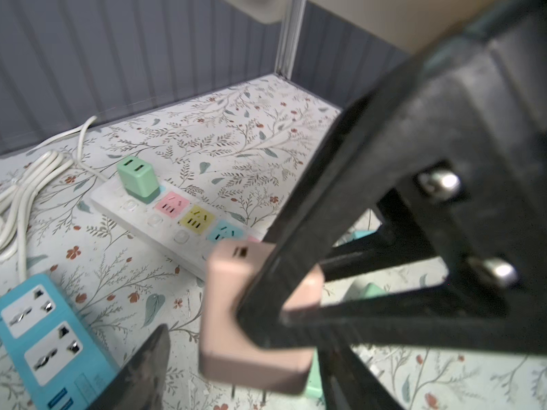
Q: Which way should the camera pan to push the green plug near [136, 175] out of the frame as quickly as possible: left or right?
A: right
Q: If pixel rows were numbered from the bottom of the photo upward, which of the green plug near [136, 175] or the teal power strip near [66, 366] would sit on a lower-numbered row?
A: the teal power strip
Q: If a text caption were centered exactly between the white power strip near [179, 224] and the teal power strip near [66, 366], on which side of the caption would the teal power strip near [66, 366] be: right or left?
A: left
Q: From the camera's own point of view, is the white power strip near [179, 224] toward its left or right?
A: left
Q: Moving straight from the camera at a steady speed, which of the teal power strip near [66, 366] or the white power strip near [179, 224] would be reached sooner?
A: the teal power strip
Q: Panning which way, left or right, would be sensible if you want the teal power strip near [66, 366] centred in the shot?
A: left
